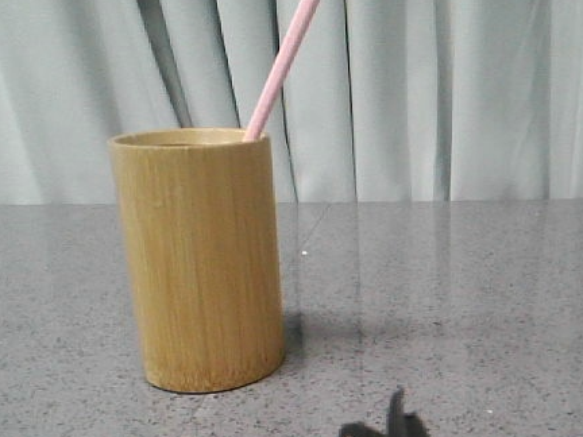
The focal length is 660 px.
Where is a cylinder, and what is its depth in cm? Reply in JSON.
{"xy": [203, 256], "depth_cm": 32.9}
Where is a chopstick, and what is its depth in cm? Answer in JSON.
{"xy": [286, 55], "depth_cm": 32.2}
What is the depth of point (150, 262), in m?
0.33
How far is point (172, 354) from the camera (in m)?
0.35
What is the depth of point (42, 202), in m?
0.81
